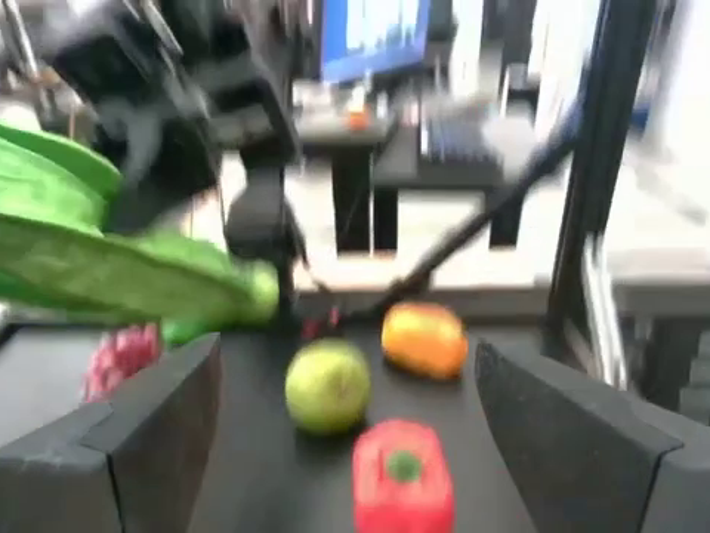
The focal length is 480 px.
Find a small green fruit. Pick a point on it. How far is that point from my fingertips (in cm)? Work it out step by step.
Where the fingertips would meet: pixel (351, 354), depth ≈ 11.0 cm
Small green fruit: pixel (327, 390), depth ≈ 41.8 cm
Ahead = object depth - fingertip depth = 41.8 - 11.0 = 30.8 cm
Right of the fingertips ≈ 0.7 cm
Down from the fingertips ≈ 8.5 cm
Total distance = sqrt(ahead^2 + right^2 + down^2) = sqrt(30.8^2 + 0.7^2 + 8.5^2) = 32.0 cm
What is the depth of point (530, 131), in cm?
103.3
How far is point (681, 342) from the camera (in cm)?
55.5
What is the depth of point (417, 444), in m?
0.333
